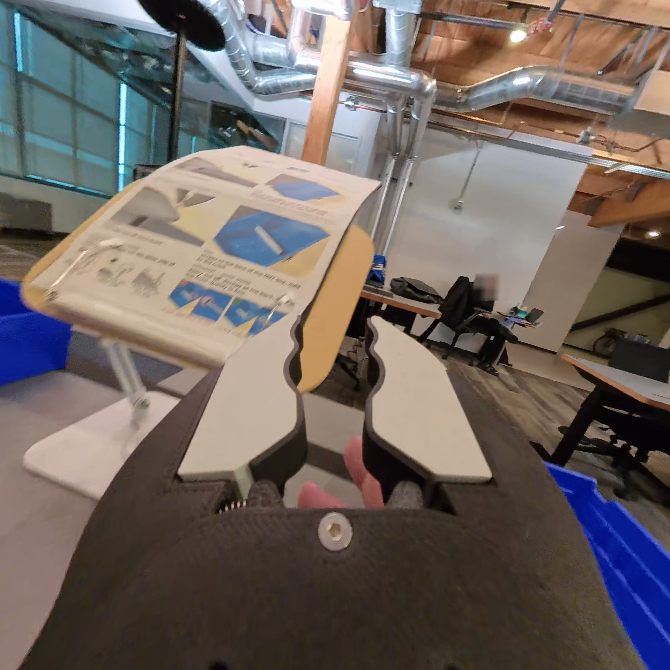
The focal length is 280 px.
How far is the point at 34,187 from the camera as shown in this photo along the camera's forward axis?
13.224 feet

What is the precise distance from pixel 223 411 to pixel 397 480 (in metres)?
0.05

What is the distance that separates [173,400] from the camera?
438 mm

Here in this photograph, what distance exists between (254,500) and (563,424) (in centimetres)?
375.7

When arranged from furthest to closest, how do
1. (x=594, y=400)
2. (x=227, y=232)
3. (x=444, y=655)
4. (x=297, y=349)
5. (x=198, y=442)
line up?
(x=594, y=400) → (x=227, y=232) → (x=297, y=349) → (x=198, y=442) → (x=444, y=655)

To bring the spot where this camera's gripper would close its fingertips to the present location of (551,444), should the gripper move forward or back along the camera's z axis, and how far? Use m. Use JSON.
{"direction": "forward", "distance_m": 2.209}

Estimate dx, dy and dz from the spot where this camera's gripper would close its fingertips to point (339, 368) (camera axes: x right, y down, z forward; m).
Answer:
(0.040, 0.323, 2.488)

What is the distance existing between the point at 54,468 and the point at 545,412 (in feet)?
12.42

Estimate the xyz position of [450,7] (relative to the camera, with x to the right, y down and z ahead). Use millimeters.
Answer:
(1080, -3071, 2633)

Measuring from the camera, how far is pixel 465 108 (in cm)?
282.6

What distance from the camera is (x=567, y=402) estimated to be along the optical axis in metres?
3.56

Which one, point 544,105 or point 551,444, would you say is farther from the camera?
point 544,105

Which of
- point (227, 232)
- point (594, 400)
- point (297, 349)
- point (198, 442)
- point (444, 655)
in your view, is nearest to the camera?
point (444, 655)

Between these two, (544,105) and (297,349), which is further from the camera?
(544,105)

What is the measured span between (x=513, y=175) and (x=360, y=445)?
16.061 feet

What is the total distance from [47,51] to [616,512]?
7054 mm

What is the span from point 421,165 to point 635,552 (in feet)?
15.28

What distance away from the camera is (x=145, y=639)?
0.128ft

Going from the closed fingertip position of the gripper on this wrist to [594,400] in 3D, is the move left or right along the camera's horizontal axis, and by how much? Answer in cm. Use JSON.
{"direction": "right", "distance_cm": 167.7}

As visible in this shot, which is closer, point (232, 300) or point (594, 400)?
point (232, 300)

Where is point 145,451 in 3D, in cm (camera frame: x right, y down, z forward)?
(-4.5, 2.8, 6.7)

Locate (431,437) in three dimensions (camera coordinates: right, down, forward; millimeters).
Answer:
(25, 26, 72)

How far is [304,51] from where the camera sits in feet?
8.01

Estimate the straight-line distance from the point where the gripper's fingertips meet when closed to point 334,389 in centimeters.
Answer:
215.1

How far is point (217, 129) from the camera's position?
4150mm

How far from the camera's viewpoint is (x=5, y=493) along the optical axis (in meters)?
0.26

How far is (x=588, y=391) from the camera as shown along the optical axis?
4.31 meters
